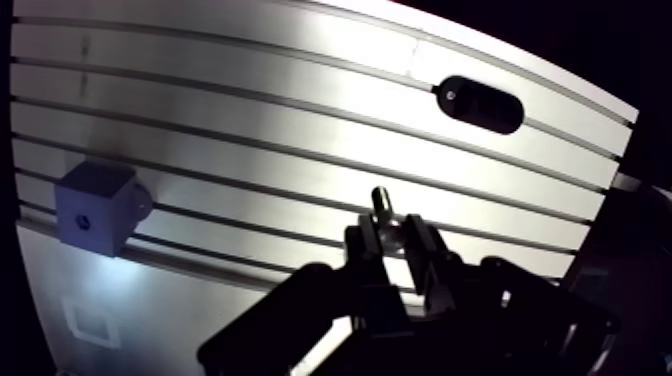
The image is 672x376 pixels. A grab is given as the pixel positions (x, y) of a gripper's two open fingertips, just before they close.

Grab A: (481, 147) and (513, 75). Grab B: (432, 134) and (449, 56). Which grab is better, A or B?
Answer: A

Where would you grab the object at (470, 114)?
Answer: [[466, 131], [486, 76]]

